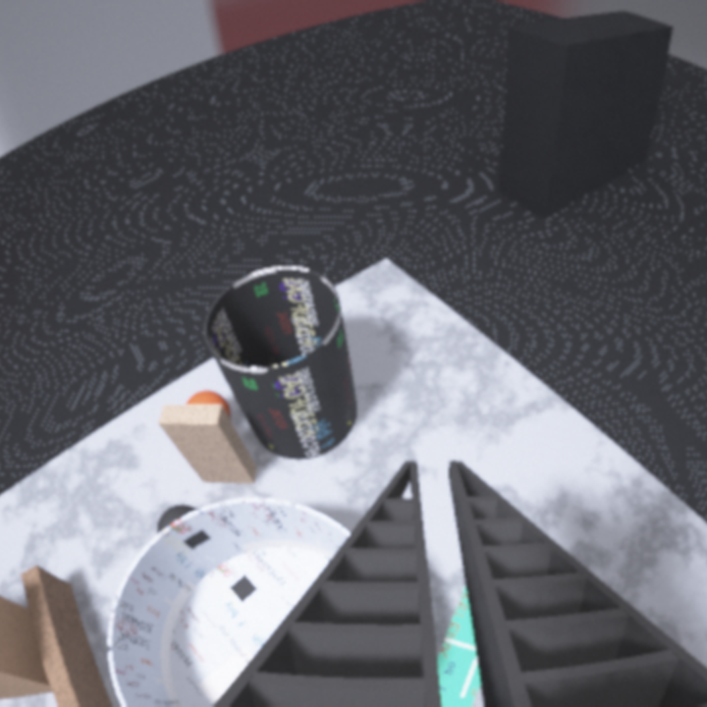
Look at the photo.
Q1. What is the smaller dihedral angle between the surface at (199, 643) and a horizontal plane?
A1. ~0°

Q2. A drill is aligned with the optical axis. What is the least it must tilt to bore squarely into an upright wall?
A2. ~49°

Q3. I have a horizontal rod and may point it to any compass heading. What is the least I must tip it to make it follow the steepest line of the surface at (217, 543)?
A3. ~87°

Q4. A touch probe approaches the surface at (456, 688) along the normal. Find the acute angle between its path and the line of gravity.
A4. ~0°

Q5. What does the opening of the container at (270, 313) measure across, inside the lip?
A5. ~9.7 cm

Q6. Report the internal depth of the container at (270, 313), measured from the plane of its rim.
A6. ~12.2 cm

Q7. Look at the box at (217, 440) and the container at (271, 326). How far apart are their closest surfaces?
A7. ~1.6 cm

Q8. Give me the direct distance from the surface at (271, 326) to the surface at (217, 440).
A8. ~11.7 cm

